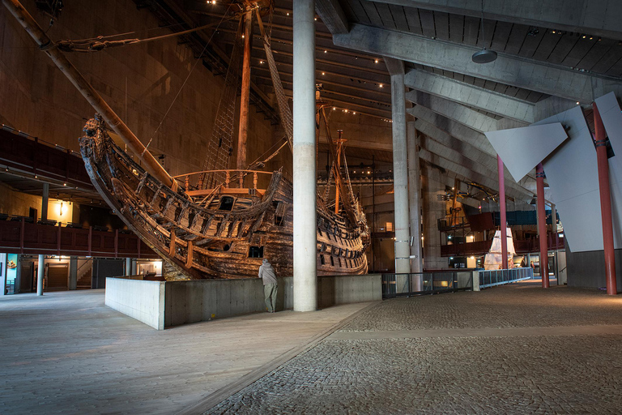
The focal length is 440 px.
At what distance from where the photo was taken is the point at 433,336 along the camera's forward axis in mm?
6715

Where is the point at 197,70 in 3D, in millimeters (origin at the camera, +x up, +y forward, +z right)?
(9380, 30234, -7775)

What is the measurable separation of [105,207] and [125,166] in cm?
1711

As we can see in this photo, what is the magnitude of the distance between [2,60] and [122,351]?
15.1 meters

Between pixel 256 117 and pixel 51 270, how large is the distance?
2148cm

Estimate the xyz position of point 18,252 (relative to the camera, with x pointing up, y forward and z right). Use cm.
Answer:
(-173, 1703, -1127)

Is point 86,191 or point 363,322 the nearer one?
point 363,322

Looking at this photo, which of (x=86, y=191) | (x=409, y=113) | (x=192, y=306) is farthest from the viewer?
(x=409, y=113)

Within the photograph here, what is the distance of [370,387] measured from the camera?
13.2 ft

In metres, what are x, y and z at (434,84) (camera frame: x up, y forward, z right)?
(6.21, 22.41, 6.25)

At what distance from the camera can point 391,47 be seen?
1917 centimetres

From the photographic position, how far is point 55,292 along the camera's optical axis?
20.9 meters

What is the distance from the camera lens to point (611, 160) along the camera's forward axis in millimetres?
14922

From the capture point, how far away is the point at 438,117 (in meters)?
28.5

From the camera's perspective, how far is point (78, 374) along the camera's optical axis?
4578 millimetres

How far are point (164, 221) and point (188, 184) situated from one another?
16.7 feet

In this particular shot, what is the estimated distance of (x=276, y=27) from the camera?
26.3m

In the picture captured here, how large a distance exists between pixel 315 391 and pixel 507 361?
2.45 meters

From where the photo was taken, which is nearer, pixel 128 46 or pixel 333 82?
pixel 128 46

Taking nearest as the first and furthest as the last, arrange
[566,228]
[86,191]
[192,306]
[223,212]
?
[192,306] < [223,212] < [566,228] < [86,191]

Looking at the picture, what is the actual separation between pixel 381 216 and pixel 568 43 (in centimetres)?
3712

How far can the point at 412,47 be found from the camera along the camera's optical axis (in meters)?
18.6

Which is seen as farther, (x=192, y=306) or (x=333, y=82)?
(x=333, y=82)
